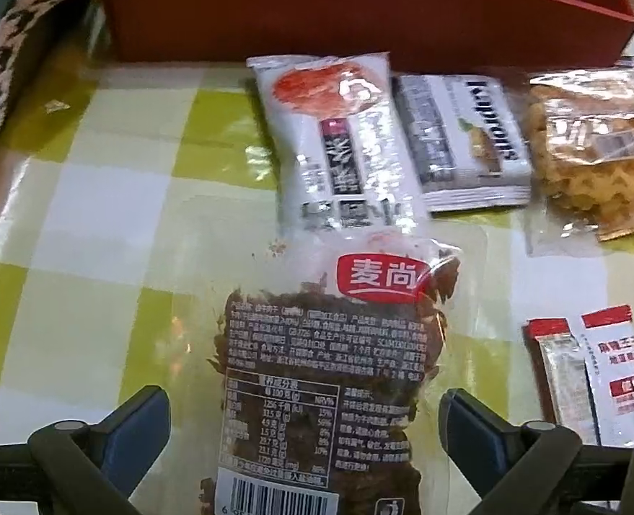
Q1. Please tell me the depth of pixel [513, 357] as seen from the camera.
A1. 23.3cm

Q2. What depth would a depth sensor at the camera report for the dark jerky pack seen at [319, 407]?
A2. 15.0cm

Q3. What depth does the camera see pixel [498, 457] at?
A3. 10.7cm

